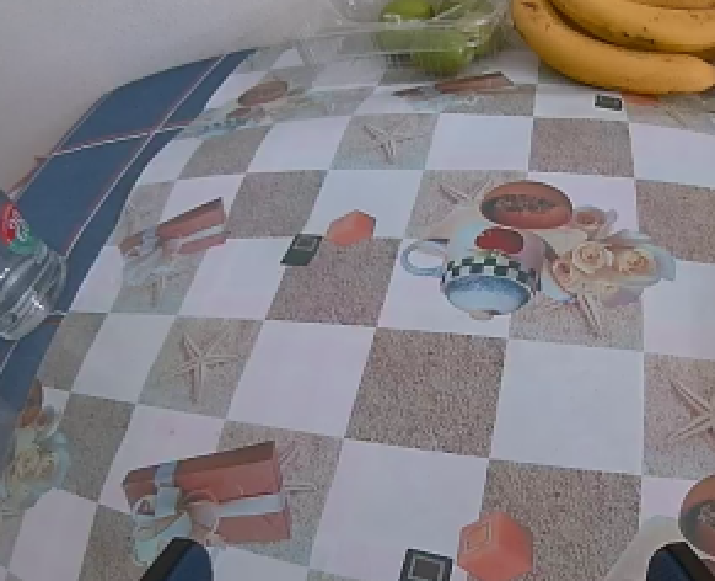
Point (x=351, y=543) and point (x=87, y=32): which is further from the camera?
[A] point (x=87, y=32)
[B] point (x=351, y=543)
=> [A] point (x=87, y=32)
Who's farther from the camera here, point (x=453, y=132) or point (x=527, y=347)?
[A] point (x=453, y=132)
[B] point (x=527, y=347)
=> [A] point (x=453, y=132)
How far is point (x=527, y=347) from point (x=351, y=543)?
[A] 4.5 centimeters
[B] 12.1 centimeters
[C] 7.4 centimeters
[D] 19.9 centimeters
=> [B] 12.1 centimeters
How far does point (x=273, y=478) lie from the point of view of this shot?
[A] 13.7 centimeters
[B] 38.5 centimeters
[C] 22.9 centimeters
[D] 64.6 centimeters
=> [C] 22.9 centimeters
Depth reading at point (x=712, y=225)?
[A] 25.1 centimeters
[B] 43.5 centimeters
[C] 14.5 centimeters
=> [A] 25.1 centimeters
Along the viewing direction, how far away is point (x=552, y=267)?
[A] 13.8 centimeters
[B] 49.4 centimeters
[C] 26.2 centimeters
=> [C] 26.2 centimeters
